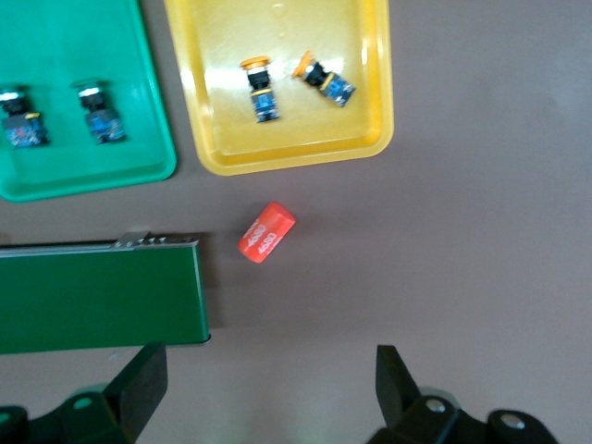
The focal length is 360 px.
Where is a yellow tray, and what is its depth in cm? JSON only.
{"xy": [278, 153], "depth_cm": 50.1}
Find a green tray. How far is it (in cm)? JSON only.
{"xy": [82, 166], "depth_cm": 50.1}
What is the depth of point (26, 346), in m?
0.501
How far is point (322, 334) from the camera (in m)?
0.603
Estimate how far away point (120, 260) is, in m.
0.475
